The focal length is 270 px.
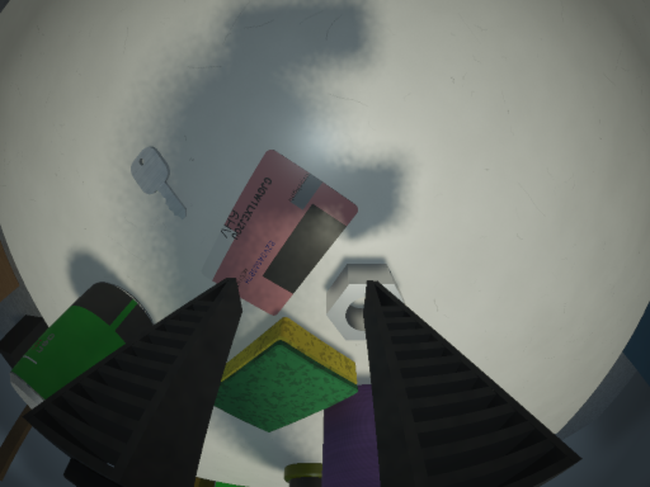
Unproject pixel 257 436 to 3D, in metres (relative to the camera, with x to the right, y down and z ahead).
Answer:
(-0.078, 0.221, 0.246)

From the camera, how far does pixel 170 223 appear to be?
138mm

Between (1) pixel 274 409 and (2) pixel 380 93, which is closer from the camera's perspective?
(2) pixel 380 93

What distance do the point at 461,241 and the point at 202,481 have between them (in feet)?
6.029

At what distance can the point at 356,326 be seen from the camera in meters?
0.143

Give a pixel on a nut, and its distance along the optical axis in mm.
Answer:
(353, 289), 130 mm

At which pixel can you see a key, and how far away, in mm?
[156, 178], 124 mm

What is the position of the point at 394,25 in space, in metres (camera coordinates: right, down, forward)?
(0.032, -0.102, 0.094)

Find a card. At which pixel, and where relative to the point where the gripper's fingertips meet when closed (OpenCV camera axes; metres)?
(277,232), offset (-0.016, -0.026, 0.038)

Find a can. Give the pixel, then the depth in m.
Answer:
(79, 340), 0.105 m

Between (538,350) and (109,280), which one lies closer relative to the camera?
(109,280)

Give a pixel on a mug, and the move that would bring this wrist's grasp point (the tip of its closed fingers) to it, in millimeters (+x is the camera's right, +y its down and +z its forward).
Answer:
[351, 443], offset (27, 116, 48)

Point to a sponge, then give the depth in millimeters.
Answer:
(285, 378), 151 millimeters

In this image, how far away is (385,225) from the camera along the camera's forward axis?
0.137 meters

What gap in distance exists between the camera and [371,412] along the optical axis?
16.9 cm

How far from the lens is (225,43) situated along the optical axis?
9.8 cm

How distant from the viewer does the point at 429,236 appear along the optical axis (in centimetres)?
13.9

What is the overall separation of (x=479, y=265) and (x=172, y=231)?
0.185 m

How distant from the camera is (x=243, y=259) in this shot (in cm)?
14.6

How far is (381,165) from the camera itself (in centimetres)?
12.4

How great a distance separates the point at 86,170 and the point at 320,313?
181 mm

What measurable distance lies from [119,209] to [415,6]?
0.657 feet
